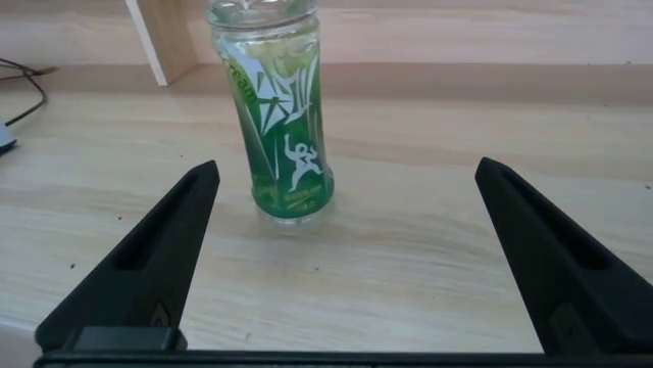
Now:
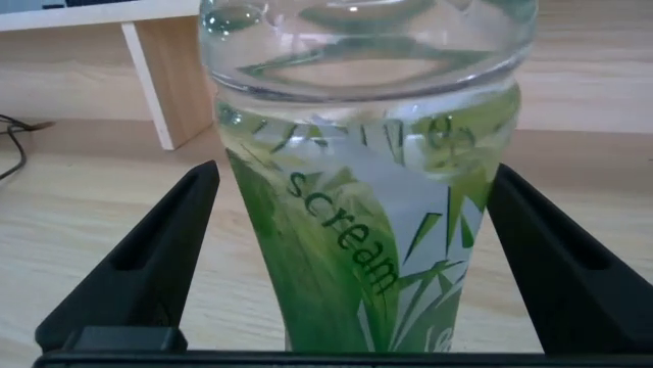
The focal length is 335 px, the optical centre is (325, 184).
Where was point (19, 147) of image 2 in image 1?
[38, 87]
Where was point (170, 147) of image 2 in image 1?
[165, 83]
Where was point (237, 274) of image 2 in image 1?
[220, 154]
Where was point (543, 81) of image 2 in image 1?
[442, 25]
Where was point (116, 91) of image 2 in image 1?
[112, 39]
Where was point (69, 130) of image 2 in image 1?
[75, 74]
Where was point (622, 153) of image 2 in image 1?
[490, 78]
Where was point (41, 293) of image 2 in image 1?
[95, 170]
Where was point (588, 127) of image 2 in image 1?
[476, 60]
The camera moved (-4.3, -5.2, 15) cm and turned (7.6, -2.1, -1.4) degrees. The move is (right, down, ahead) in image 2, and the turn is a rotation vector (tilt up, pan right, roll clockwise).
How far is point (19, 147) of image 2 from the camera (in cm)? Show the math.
Same point in image 1: (38, 87)
Lens distortion: small
With the camera's turn undone = (38, 87) rotated by (-7.6, 2.1, 1.4) degrees = (68, 129)
Parallax in x = 68 − 19 = 49 px
Pixels from centre = 68 − 325 = -257 px
Depth = (focal length × move right − pixels from centre × move ahead) / parallax = (335 × (-4.3) − (-257) × 15) / 49 = (-1440.5 − (-3855)) / 49 = 2414.5 / 49 = 49.3 cm
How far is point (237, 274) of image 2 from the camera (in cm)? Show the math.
Same point in image 1: (220, 154)
Lens distortion: small
With the camera's turn undone = (220, 154) rotated by (-7.6, 2.1, 1.4) degrees = (234, 196)
Parallax in y = 196 − 274 = -78 px
Pixels from centre = 196 − 184 = 12 px
Depth = (focal length × move down − pixels from centre × move ahead) / parallax = (335 × (-5.2) − 12 × 15) / (-78) = (-1742 − 180) / (-78) = -1922 / (-78) = 24.6 cm
